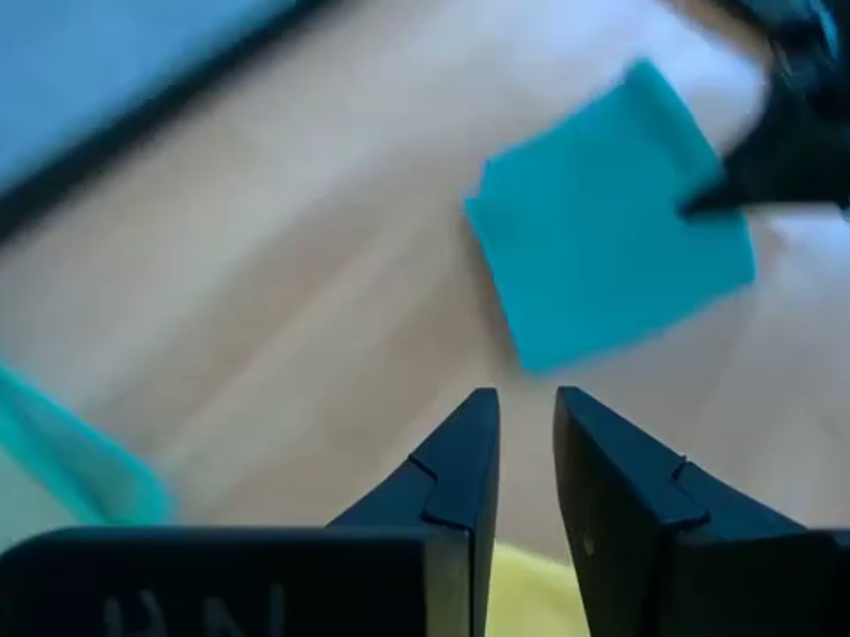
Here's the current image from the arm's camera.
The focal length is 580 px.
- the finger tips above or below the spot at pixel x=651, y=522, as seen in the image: Above
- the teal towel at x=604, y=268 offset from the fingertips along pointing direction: 23.5 centimeters
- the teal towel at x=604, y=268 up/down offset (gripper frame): Down by 2.9 centimeters
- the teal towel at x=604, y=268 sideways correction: Right by 6.8 centimeters
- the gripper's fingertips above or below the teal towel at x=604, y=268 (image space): Below
